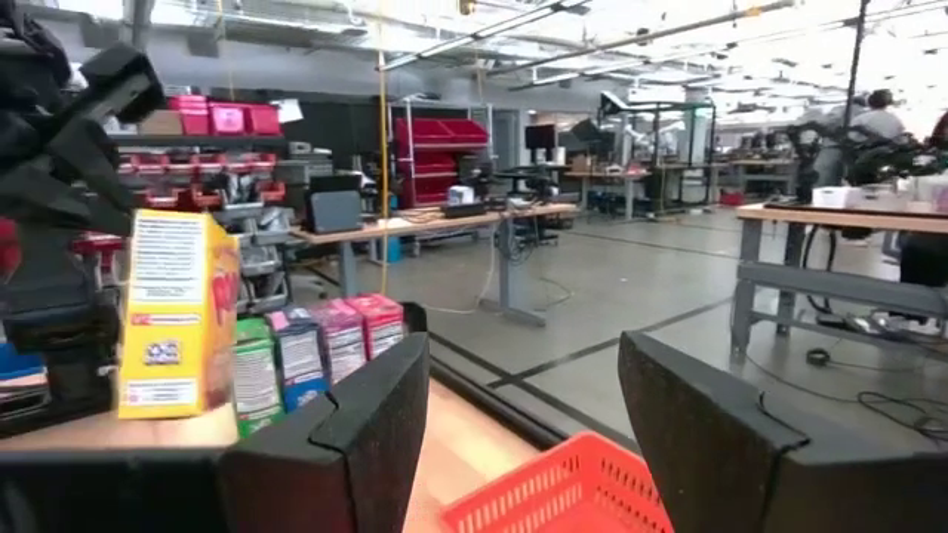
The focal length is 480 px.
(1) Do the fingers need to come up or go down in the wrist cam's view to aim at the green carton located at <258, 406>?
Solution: Down
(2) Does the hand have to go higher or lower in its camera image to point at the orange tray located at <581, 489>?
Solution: Down
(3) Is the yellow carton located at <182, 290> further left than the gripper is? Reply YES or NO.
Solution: YES
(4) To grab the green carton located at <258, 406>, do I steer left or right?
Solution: Left
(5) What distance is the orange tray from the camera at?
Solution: 380 millimeters
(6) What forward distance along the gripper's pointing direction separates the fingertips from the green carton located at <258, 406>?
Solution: 264 millimeters
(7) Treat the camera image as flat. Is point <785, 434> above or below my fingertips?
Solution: Below
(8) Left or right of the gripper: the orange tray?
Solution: Right
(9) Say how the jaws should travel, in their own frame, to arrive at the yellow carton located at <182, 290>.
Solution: Left by 180 millimeters, then down by 52 millimeters, then forward by 157 millimeters
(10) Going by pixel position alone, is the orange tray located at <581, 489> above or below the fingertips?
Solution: Below
